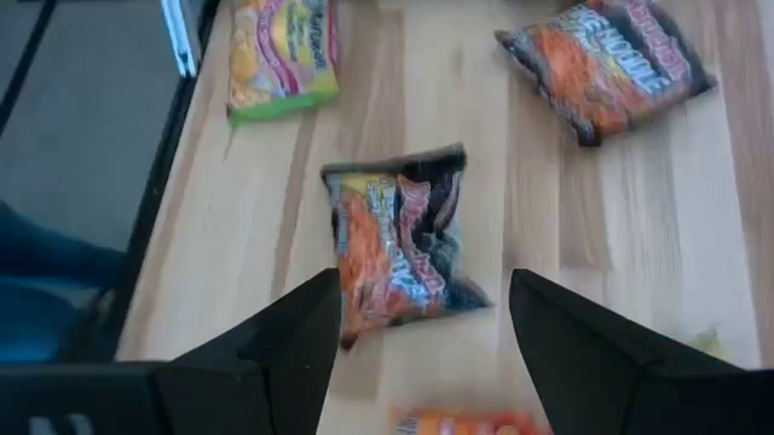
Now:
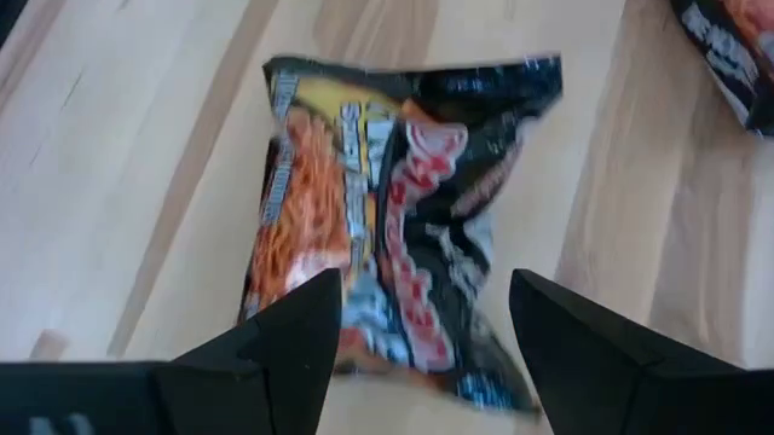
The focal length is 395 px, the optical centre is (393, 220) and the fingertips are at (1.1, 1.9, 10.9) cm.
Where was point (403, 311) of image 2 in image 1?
[418, 270]
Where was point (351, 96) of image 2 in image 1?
[370, 178]
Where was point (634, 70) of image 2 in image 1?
[521, 125]
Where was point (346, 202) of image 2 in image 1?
[381, 231]
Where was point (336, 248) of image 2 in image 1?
[381, 254]
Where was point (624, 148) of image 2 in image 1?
[525, 169]
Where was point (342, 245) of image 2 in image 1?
[383, 252]
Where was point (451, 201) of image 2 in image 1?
[433, 218]
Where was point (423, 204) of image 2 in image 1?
[418, 222]
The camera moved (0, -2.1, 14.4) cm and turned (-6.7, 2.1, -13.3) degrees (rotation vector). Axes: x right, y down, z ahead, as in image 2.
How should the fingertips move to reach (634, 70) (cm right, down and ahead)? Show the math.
In image 1: (521, 125)
Lens distortion: small
With the camera's turn undone = (521, 125) rotated by (6.7, -2.1, 13.3) degrees = (533, 108)
Parallax in x = 533 − 634 = -101 px
Pixels from centre = 533 − 393 = 140 px
Depth = (focal length × move right − pixels from centre × move ahead) / parallax = (395 × 0 − 140 × 14.4) / (-101) = (0 − 2016) / (-101) = -2016 / (-101) = 20.0 cm
Right of the camera = (x − centre x) × depth / focal length = (634 − 393) × 20.0 / 395 = 12.2 cm
Down from the camera = (y − centre y) × depth / focal length = (70 − 220) × 20.0 / 395 = -7.6 cm
Offset = (right, down, depth) − fingertips = (12.2, -7.6, 20.0) − (1.1, 1.9, 10.9) = (11.1, -9.5, 9.1) cm
Between the fingers? no
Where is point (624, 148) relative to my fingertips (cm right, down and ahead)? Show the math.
In image 1: (525, 169)
Lens distortion: small
With the camera's turn undone = (525, 169) rotated by (6.7, -2.1, 13.3) degrees = (525, 153)
Parallax in x = 525 − 624 = -99 px
Pixels from centre = 525 − 393 = 132 px
Depth = (focal length × move right − pixels from centre × move ahead) / parallax = (395 × 0 − 132 × 14.4) / (-99) = (0 − 1900.8) / (-99) = -1900.8 / (-99) = 19.2 cm
Right of the camera = (x − centre x) × depth / focal length = (624 − 393) × 19.2 / 395 = 11.2 cm
Down from the camera = (y − centre y) × depth / focal length = (148 − 220) × 19.2 / 395 = -3.5 cm
Offset = (right, down, depth) − fingertips = (11.2, -3.5, 19.2) − (1.1, 1.9, 10.9) = (10.1, -5.4, 8.3) cm
Between the fingers? no
